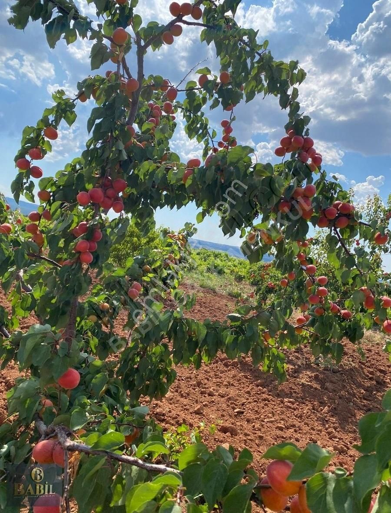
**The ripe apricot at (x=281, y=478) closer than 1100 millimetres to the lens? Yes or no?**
Yes

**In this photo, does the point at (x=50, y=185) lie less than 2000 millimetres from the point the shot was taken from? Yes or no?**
Yes

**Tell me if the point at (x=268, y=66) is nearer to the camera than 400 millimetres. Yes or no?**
No

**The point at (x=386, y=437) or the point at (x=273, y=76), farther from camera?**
The point at (x=273, y=76)

